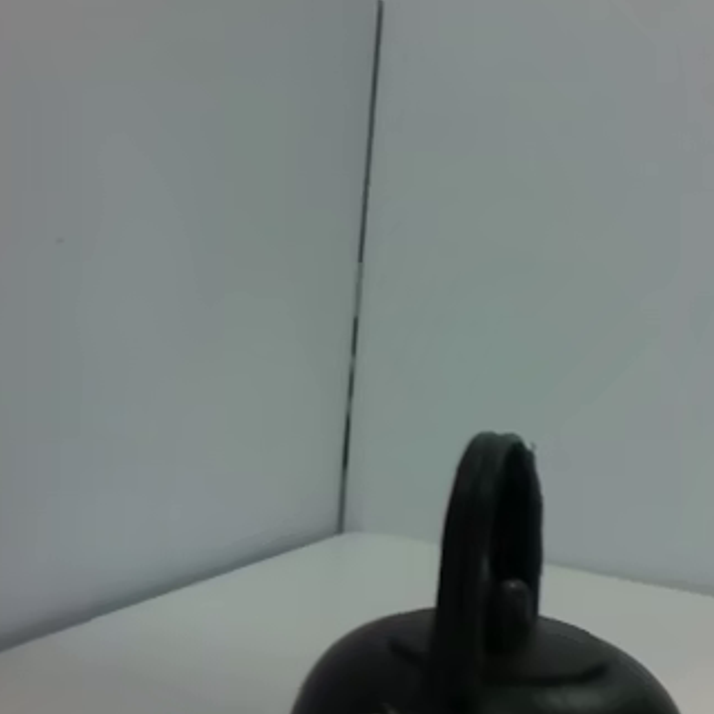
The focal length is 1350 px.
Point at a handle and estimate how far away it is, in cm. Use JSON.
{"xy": [468, 626], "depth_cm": 40.7}
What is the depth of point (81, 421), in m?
0.741
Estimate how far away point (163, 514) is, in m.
0.817
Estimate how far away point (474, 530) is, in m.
0.413
